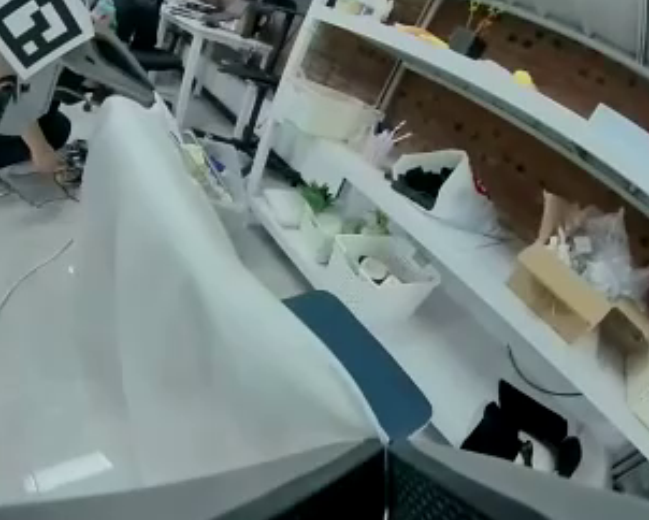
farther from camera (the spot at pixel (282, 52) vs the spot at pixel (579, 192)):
the spot at pixel (282, 52)
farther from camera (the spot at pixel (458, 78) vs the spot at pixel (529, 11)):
the spot at pixel (529, 11)
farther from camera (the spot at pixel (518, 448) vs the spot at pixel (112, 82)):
the spot at pixel (518, 448)
